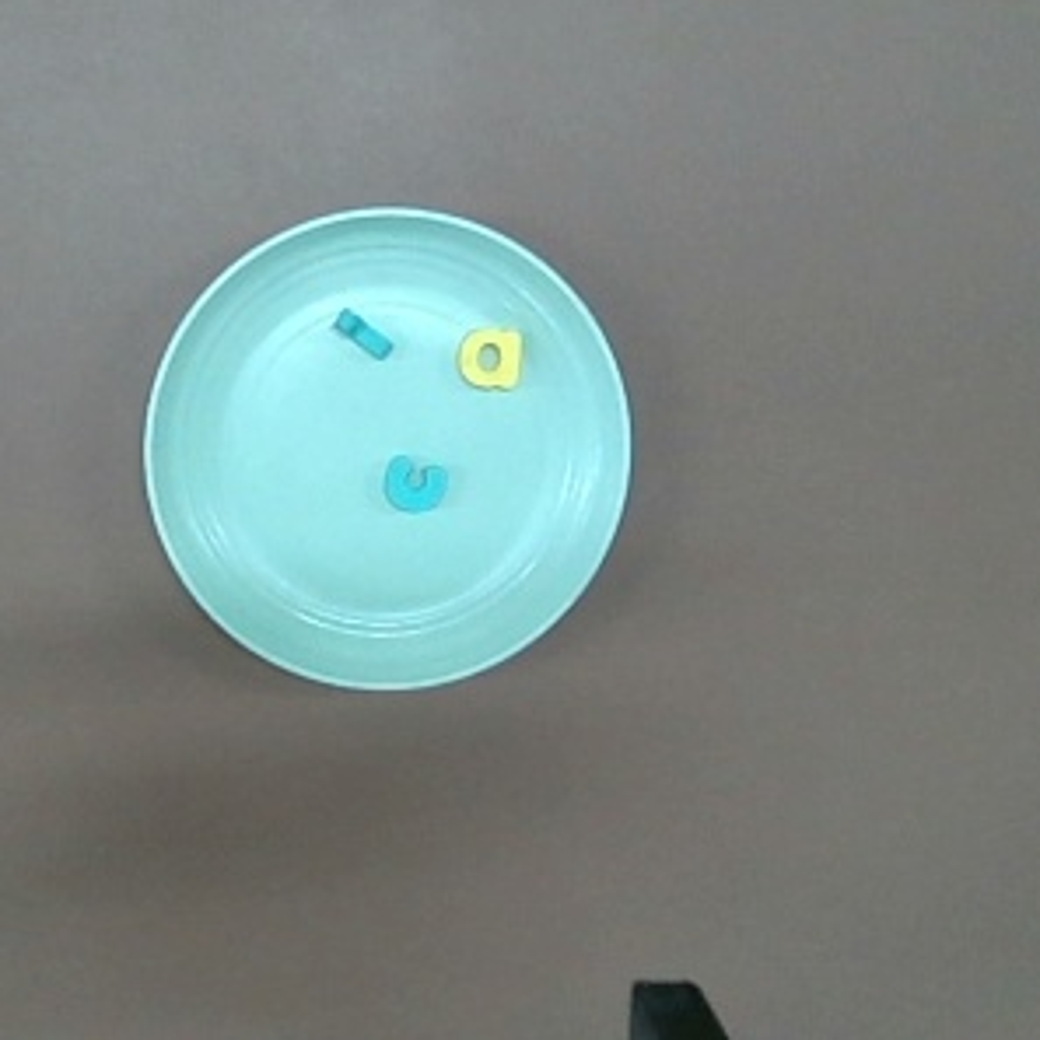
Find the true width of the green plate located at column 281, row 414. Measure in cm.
Around 19.7 centimetres across.

